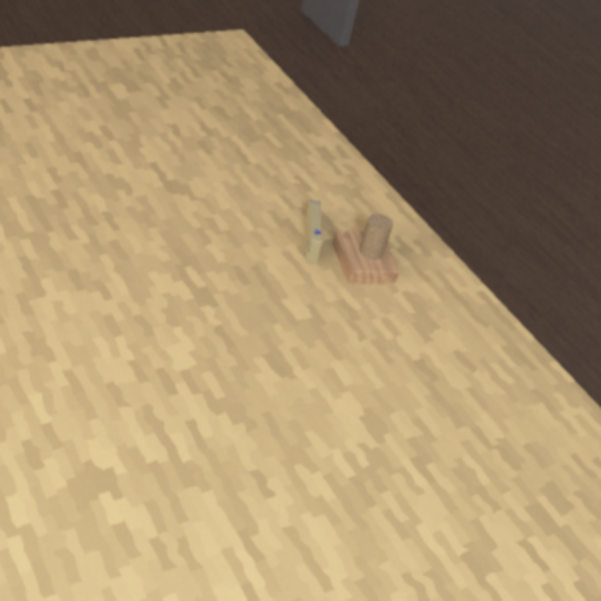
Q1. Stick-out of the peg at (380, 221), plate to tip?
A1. about 41 millimeters

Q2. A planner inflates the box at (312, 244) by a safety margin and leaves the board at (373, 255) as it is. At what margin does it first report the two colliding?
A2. about 19 millimeters

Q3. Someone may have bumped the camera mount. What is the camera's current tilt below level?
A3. about 41°

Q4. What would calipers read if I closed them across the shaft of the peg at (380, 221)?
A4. about 27 millimeters

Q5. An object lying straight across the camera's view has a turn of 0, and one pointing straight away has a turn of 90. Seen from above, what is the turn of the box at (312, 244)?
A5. about 90°

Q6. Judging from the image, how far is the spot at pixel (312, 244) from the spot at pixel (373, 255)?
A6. about 67 millimeters

